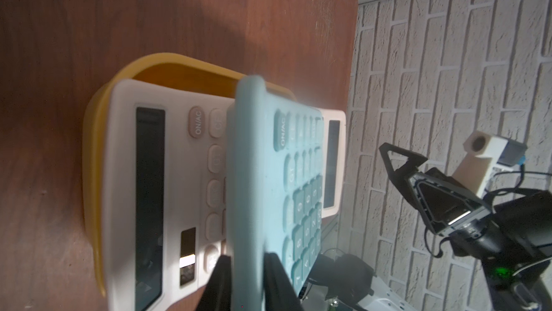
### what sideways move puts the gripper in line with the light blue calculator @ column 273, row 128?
0.4 inches to the right

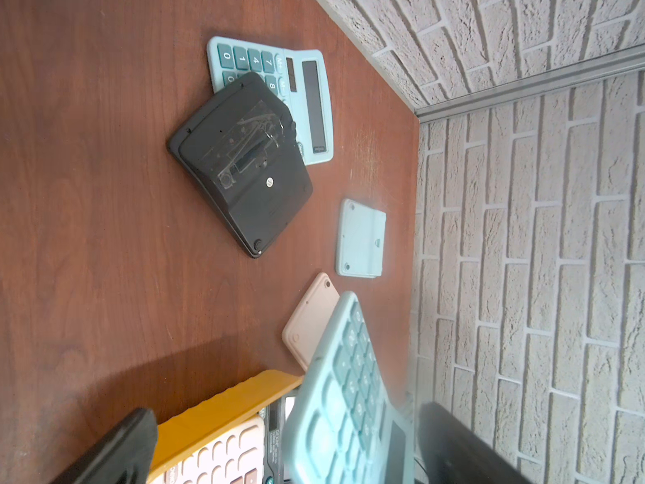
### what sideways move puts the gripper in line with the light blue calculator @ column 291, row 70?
0.1 inches to the right

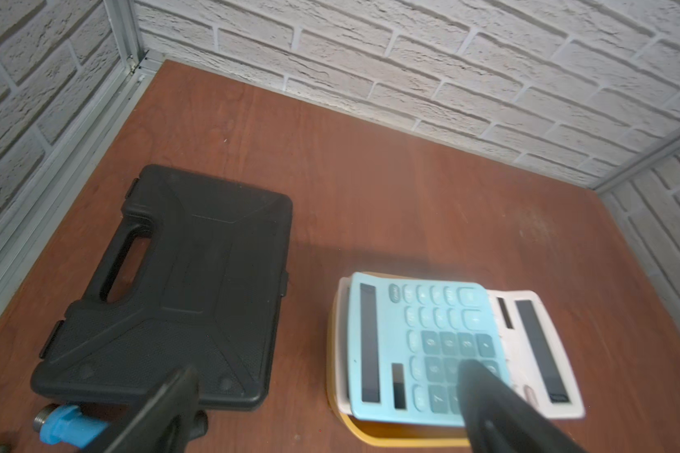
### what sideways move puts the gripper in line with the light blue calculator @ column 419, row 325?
3.5 inches to the right

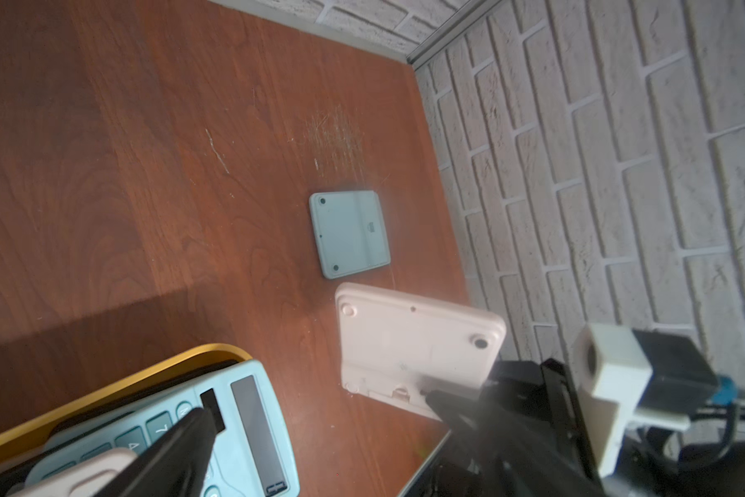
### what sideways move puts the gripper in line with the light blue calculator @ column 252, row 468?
3.1 inches to the left

